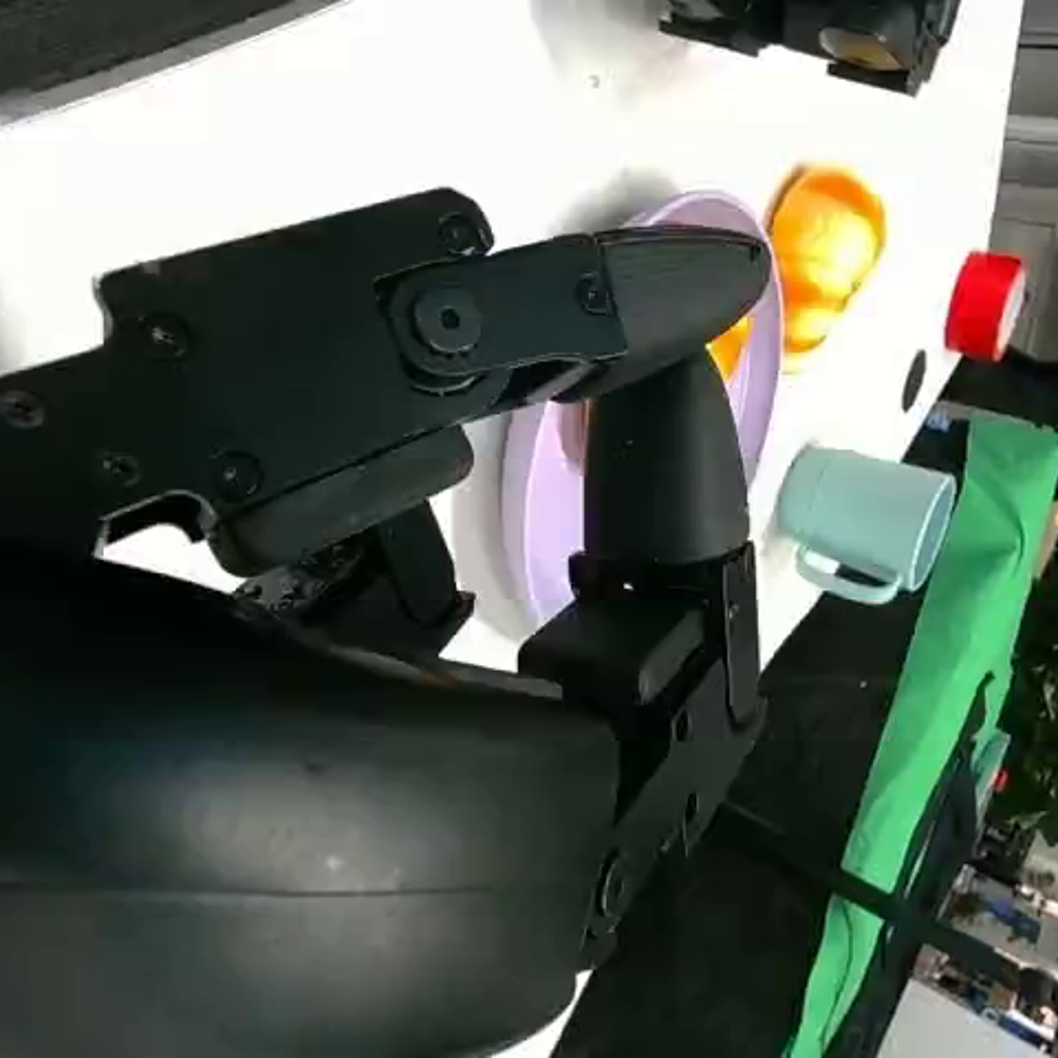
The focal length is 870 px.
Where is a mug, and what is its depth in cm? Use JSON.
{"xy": [869, 516], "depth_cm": 54.3}
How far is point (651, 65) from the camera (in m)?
0.313
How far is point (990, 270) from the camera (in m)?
0.776
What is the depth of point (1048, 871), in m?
4.530
